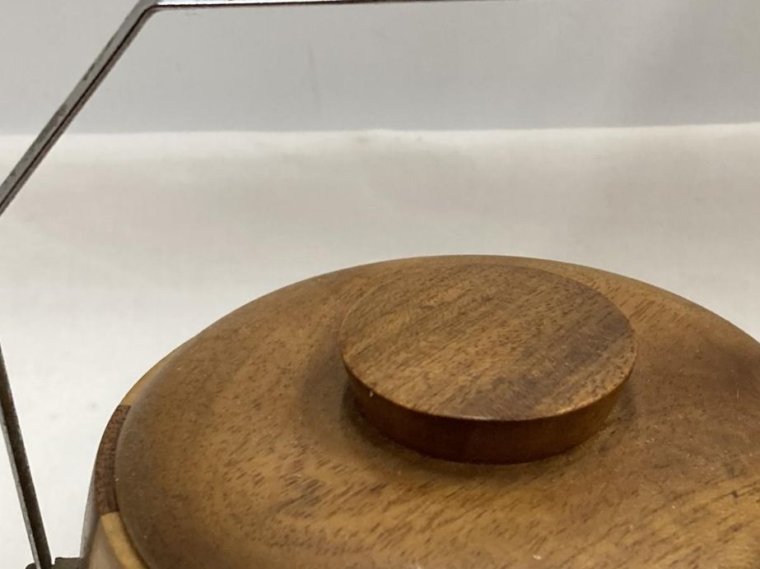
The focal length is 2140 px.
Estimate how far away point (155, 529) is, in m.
0.49
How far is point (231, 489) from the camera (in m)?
0.49
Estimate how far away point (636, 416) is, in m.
0.52
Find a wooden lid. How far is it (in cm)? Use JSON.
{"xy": [475, 529], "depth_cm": 48.4}
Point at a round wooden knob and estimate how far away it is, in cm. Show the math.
Pixel: (485, 361)
Endpoints: (342, 355), (633, 364)
Size in pixels = sqrt((633 - 342)^2 + (364 - 355)^2) = 291 px
Actual size: about 6.9 cm
Distance from the camera = focal length * actual size / size in pixels = 2140 * 6.9 / 291 = 50.7 cm
